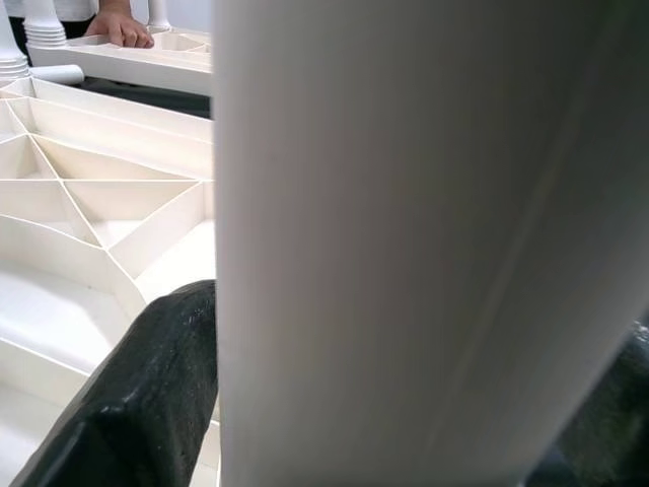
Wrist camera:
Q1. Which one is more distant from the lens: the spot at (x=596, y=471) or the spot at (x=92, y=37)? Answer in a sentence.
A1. Comparing the spot at (x=92, y=37) and the spot at (x=596, y=471), the more distant object is the spot at (x=92, y=37).

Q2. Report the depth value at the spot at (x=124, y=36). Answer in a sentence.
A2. The spot at (x=124, y=36) lies at roughly 72 cm from the camera.

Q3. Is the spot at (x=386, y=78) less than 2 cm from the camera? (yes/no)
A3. no

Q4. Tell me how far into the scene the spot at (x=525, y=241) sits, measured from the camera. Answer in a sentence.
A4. Measured from the camera, the spot at (x=525, y=241) is 5 cm away.

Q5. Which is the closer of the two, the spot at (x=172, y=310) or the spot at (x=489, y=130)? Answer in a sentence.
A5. Between the spot at (x=172, y=310) and the spot at (x=489, y=130), the one closer to the camera is the spot at (x=489, y=130).

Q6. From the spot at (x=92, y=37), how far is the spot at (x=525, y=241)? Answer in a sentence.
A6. As the crow flies, the spot at (x=92, y=37) to the spot at (x=525, y=241) is 86 cm.

